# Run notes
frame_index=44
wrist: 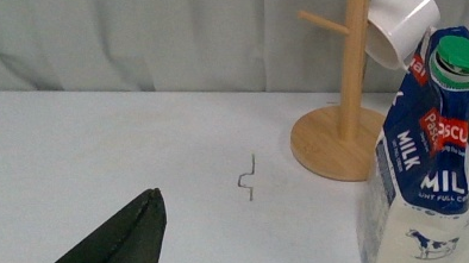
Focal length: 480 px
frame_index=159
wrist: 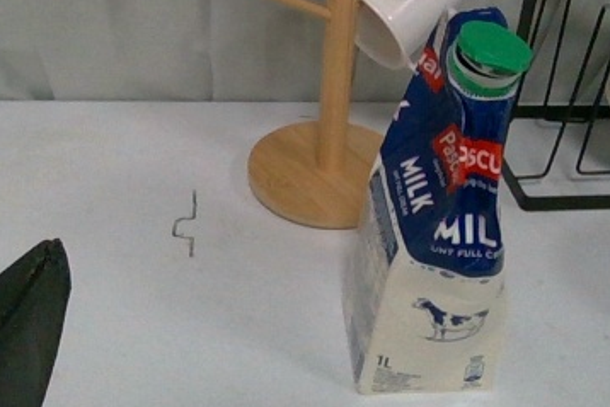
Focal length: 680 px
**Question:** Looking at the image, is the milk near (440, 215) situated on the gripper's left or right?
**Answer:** right

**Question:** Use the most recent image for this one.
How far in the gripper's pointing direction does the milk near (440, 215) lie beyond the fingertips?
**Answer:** 6.1 inches

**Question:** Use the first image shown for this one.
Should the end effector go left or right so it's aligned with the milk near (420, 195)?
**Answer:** right

